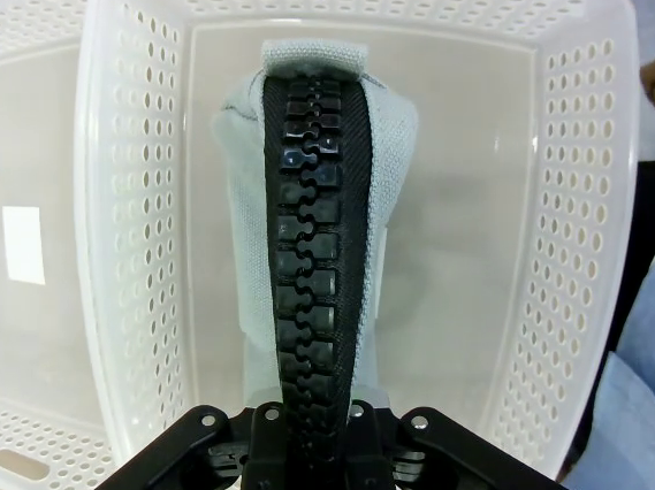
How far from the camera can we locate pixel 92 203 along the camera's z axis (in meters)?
0.140

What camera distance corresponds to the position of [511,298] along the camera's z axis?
21.4cm

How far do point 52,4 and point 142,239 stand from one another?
0.125m

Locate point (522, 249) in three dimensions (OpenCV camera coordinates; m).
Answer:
(0.104, 0.002, 0.208)

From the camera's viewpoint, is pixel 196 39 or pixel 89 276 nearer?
pixel 89 276

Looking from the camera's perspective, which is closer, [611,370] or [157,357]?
[157,357]

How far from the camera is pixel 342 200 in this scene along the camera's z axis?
0.295 ft

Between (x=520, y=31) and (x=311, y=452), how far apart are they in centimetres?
20.5

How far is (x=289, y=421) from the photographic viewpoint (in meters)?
0.098

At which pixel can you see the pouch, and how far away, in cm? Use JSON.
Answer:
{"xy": [396, 148], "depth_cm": 11.0}

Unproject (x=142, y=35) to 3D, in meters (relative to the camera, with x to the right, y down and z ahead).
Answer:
(-0.080, -0.092, 0.154)

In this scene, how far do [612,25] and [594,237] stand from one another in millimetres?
90

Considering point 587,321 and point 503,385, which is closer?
point 587,321

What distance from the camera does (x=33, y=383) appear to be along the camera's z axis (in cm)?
24.3

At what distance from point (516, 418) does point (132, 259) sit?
21.0 centimetres

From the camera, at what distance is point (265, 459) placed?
9.1cm

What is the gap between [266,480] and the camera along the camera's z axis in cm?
8.4

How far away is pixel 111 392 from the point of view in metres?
0.157
